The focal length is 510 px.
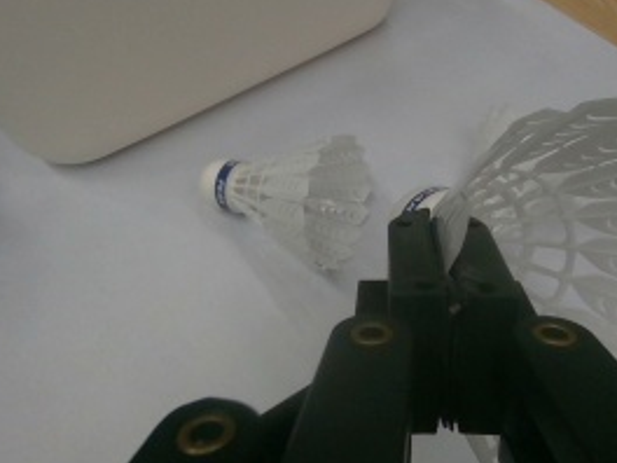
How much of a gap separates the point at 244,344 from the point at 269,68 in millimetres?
160

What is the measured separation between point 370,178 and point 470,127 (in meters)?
0.073

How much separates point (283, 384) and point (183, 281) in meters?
0.070

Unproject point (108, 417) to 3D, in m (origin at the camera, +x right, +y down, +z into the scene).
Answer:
(-0.080, 0.076, 0.220)

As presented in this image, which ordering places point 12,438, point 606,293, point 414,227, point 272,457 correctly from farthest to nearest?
1. point 12,438
2. point 606,293
3. point 414,227
4. point 272,457

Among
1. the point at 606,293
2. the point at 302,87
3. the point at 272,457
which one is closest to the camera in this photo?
the point at 272,457

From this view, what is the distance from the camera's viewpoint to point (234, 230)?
0.264 meters

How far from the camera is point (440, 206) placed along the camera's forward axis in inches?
4.90

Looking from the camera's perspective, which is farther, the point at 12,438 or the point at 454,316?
the point at 12,438

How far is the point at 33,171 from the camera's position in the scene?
0.289m

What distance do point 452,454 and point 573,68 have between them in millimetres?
260

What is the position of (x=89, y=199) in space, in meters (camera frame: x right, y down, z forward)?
(-0.110, -0.016, 0.278)

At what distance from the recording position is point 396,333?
7.2 centimetres

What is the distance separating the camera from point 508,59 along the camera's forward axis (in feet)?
1.061

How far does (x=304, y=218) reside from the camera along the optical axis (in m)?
0.216

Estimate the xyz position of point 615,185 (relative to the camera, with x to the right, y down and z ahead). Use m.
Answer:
(0.084, -0.013, 0.129)

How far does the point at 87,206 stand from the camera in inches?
10.85

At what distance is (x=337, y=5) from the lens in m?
0.294

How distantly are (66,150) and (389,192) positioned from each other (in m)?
0.163

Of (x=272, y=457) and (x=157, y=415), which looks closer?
(x=272, y=457)

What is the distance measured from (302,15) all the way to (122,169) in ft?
0.423

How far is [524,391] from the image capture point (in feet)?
0.212
